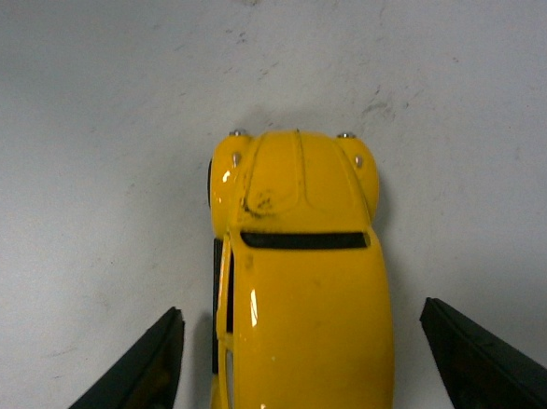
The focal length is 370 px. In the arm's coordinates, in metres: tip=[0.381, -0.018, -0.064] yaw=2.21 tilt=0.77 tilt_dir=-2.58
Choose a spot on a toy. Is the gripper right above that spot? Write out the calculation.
Toy: pixel (299, 308)
Going straight down, the gripper lands at: (286, 311)
Error right in the image ≈ 0.000 m
Error up in the image ≈ 0.000 m
Image right, in the arm's axes = (cos(yaw), sin(yaw)) = (cos(2.21), sin(2.21)) = (-0.597, 0.803)
Image up, in the arm's axes = (-sin(yaw), cos(yaw)) = (-0.803, -0.597)
Move = error right × image right + error up × image up = 0.000 × (-0.597, 0.803) + 0.000 × (-0.803, -0.597) = (0.000, 0.000) m
Goal = tip + move = (0.381, -0.018) + (0.000, 0.000) = (0.381, -0.018) m
Length of the move = √(0.000² + 0.000²) = 0.000 m
Lined up (within 0.02 m)? 0.000 < 0.02, so yes
